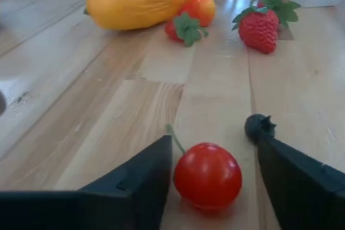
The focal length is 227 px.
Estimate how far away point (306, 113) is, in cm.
13.6
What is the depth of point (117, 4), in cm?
18.7
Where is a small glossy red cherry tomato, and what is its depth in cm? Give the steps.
Position in the image: (207, 176)
Edge pixels: (187, 202), (210, 143)
Span in the image = √((210 − 187)² + (202 − 143)²) = 63 px
Actual span ≈ 2.6 cm
Distance from the camera = focal length × actual span / span in the image = 227 × 2.6 / 63 = 9.4 cm
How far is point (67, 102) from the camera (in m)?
0.144
